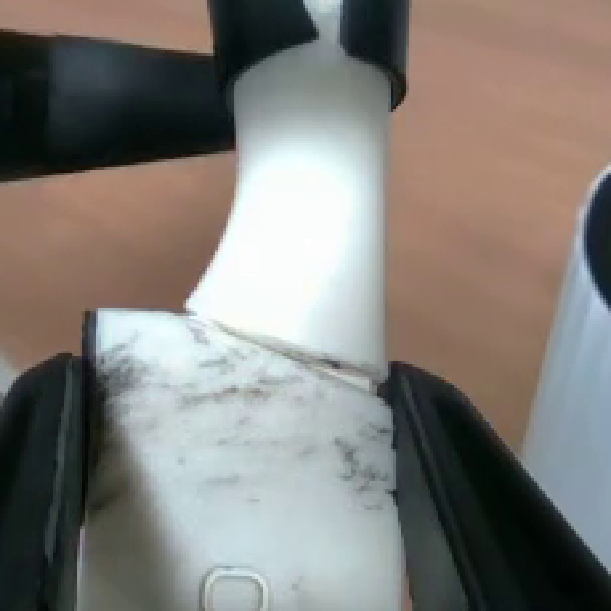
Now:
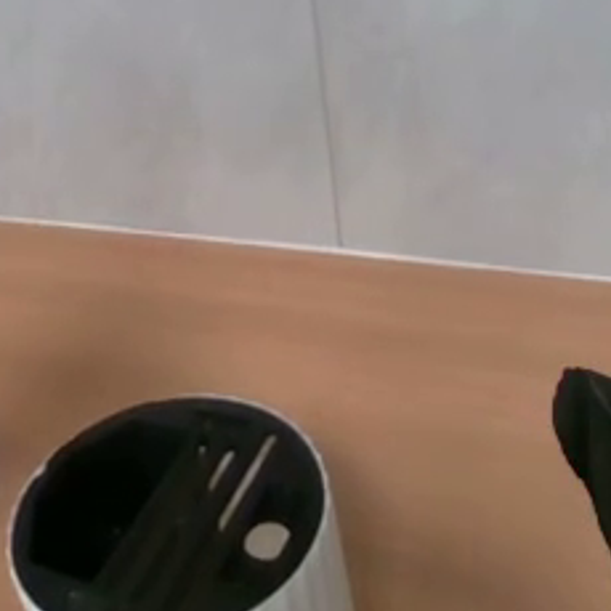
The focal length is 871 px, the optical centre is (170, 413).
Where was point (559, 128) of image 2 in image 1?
out of view
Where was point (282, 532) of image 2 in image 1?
out of view
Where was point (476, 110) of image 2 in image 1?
out of view
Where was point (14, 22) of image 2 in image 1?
out of view
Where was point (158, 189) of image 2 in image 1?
out of view
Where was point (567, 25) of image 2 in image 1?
out of view
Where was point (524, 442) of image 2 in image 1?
out of view
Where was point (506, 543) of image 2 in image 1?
out of view
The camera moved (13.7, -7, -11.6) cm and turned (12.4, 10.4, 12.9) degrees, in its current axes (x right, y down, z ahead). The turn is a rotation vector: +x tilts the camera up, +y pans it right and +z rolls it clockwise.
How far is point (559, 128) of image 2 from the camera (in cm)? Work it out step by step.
In image 1: out of view, so can't triangulate
Estimated depth ≈ 70.2 cm
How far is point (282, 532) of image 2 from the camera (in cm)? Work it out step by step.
In image 1: out of view, so can't triangulate
Estimated depth ≈ 37.8 cm
